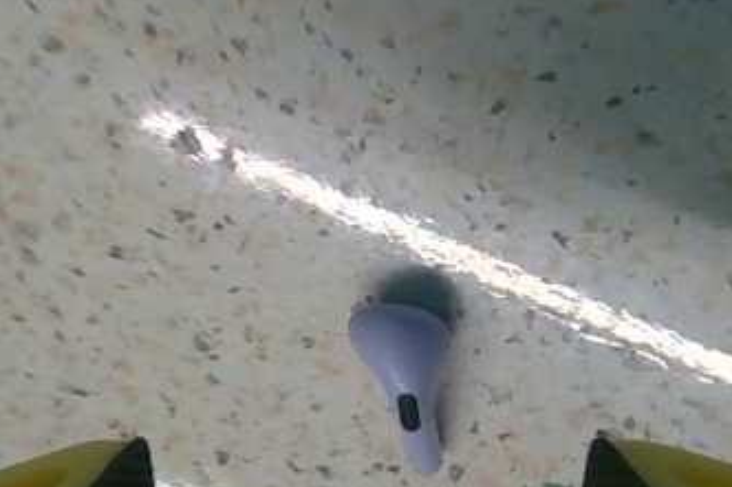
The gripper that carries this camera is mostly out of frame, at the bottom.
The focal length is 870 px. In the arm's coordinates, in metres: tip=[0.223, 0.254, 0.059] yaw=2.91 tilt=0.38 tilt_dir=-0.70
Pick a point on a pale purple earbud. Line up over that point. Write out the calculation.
Pale purple earbud: at (402, 340)
Where the gripper would land: (469, 293)
Error right in the image ≈ -0.007 m
Error up in the image ≈ -0.004 m
Image right, in the arm's axes = (cos(yaw), sin(yaw)) = (cos(2.91), sin(2.91)) = (-0.973, 0.230)
Image up, in the arm's axes = (-sin(yaw), cos(yaw)) = (-0.230, -0.973)
Move = error right · image right + error up · image up = -0.007 · (-0.973, 0.230) + (-0.004) · (-0.230, -0.973) = (0.008, 0.002) m
New position = tip + move = (0.223, 0.254) + (0.008, 0.002) = (0.231, 0.256) m
Distance to move = √(0.008² + 0.002²) = 0.008 m
Lined up before the move (within 0.02 m)? 0.008 < 0.02, so yes
